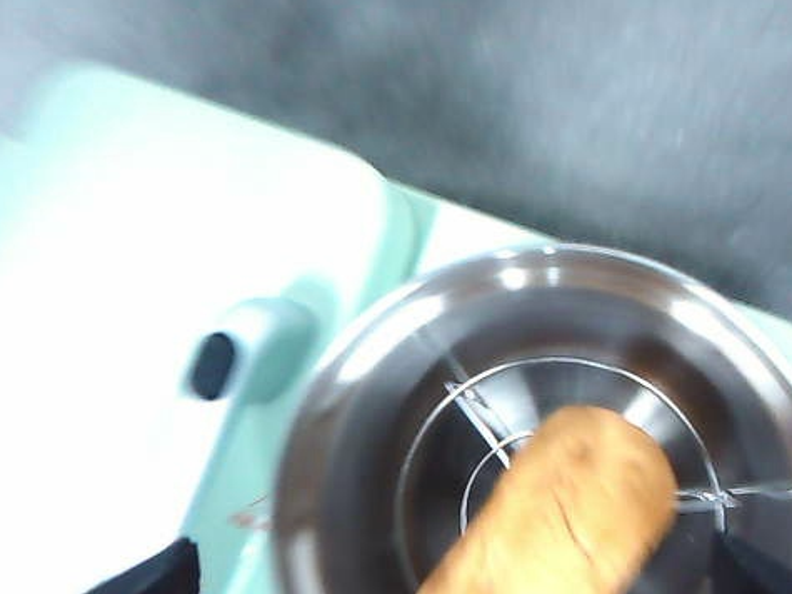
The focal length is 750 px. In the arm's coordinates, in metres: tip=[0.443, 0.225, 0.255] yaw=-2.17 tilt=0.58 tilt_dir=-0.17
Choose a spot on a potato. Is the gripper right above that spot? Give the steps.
Potato: pixel (527, 589)
Spot straight below the gripper: (534, 537)
Offset right in the image ≈ -0.003 m
Offset up in the image ≈ -0.014 m
Image right, in the arm's axes = (cos(yaw), sin(yaw)) = (cos(-2.17), sin(-2.17)) = (-0.564, -0.826)
Image up, in the arm's axes = (-sin(yaw), cos(yaw)) = (0.826, -0.564)
Move = offset right · image right + offset up · image up = -0.003 · (-0.564, -0.826) + (-0.014) · (0.826, -0.564) = (-0.010, 0.010) m
Goal = tip + move = (0.443, 0.225) + (-0.010, 0.010) = (0.433, 0.235) m
Distance to move = √((-0.010)² + 0.010²) = 0.014 m
Lined up (within 0.02 m)? 0.014 < 0.02, so yes
